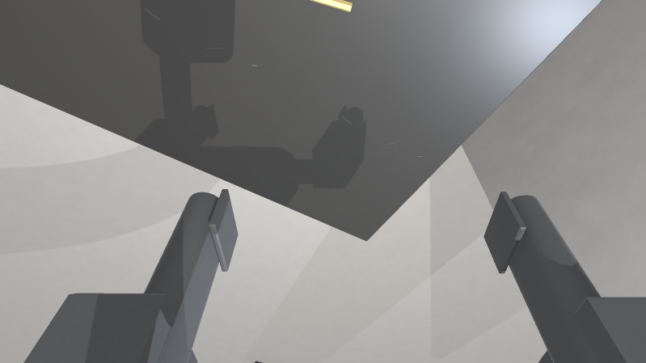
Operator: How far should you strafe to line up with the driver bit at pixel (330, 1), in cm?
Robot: Left 1.4 cm
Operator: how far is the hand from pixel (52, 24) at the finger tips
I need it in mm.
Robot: Approximately 302 mm
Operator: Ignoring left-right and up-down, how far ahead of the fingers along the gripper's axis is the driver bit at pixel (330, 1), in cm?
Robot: Approximately 19.4 cm
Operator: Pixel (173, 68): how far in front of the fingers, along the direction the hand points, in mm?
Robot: Approximately 199 mm
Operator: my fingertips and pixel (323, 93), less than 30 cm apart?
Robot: Yes
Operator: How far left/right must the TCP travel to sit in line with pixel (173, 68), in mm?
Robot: Left 143 mm
